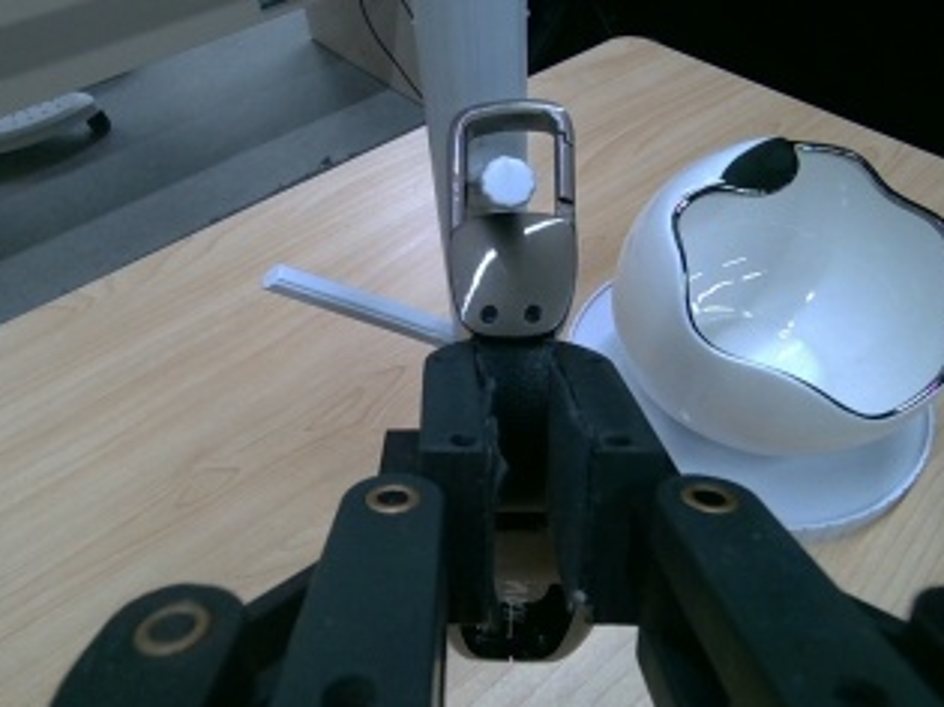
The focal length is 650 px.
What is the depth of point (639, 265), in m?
0.258
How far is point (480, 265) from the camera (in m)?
0.098
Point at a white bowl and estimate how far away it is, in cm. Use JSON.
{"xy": [789, 280], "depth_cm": 31.1}
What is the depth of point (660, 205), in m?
0.260
